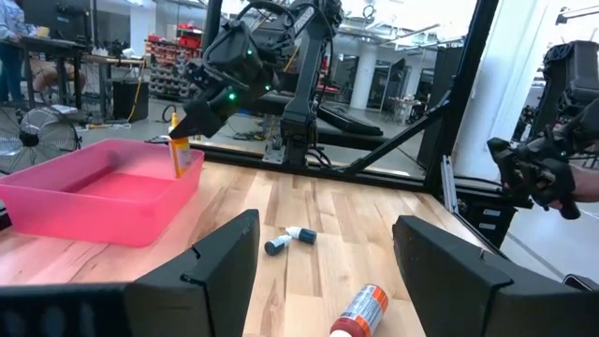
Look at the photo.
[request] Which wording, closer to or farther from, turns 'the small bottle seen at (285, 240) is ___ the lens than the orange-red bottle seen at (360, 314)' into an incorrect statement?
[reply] closer to
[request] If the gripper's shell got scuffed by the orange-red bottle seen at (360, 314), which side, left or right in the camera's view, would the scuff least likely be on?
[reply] left
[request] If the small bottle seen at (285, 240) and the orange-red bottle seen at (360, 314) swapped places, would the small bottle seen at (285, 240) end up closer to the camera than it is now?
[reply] yes
